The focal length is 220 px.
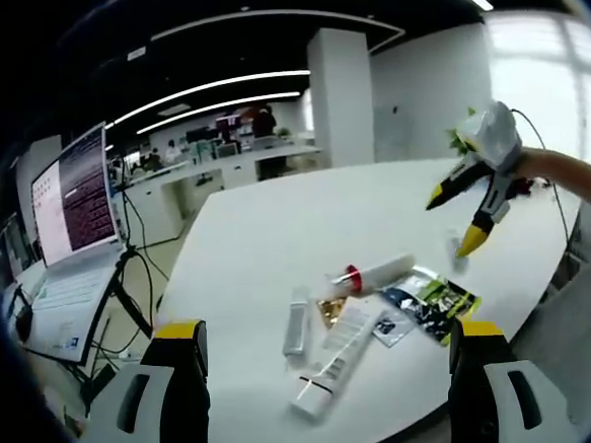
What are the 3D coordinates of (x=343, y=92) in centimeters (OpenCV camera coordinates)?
(56.6, -168.4, 238.6)

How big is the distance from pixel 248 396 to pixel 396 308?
24.3cm

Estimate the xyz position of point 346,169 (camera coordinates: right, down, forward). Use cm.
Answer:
(27.8, -29.1, 115.4)

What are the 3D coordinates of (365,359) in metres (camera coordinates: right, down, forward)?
(0.082, 0.172, 0.217)

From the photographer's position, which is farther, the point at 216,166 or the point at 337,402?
the point at 216,166

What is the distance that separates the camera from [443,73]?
5.622 ft

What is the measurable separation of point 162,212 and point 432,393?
9.047ft

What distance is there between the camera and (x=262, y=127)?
395.8 cm

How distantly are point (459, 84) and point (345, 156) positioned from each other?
6.146ft

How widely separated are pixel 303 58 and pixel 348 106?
210.4 cm

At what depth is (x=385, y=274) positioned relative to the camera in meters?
0.330

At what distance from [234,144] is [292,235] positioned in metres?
3.706

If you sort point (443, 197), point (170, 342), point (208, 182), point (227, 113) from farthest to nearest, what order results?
point (227, 113) → point (208, 182) → point (443, 197) → point (170, 342)

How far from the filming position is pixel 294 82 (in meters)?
4.712

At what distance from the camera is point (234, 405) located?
0.178 meters

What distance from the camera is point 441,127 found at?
2.071 meters

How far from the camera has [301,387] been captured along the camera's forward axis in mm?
176

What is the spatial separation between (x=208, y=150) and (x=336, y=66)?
373.0 cm

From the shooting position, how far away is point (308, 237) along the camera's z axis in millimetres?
520

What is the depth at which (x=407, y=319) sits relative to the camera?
0.254 m

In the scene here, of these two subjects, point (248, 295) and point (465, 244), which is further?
point (248, 295)

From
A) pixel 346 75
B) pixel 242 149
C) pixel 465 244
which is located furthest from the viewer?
pixel 242 149

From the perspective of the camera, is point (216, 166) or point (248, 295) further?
point (216, 166)
